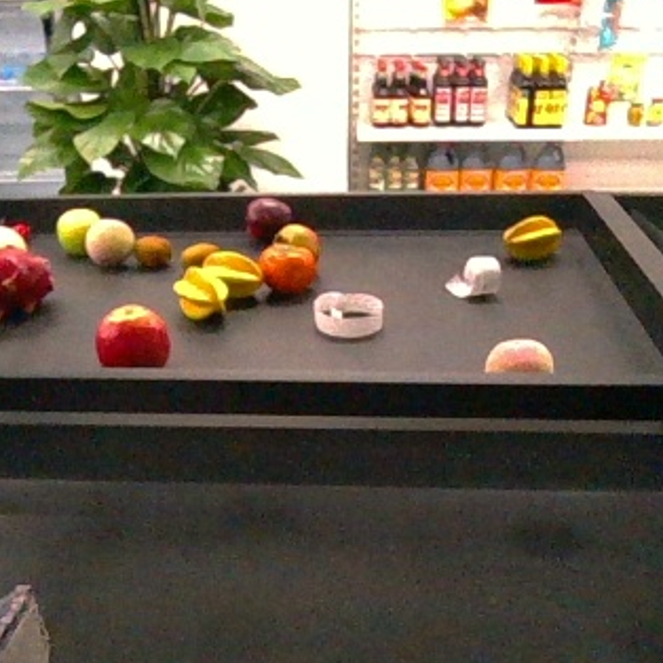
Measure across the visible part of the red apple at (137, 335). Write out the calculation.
Physical span ≈ 8.7 cm
Opposite edges: (96, 335), (167, 335)
Span in pixels = 167 − 96 = 71 px
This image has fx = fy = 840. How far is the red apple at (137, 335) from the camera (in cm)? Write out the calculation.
Distance from the camera = focal length × physical span / span in pixels = 840 × 8.7 / 71 = 102.9 cm
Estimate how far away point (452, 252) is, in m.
1.441
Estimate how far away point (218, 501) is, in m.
0.839
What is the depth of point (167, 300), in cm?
127.8
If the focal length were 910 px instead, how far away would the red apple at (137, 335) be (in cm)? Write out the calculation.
Distance from the camera = focal length × physical span / span in pixels = 910 × 8.7 / 71 = 111.5 cm
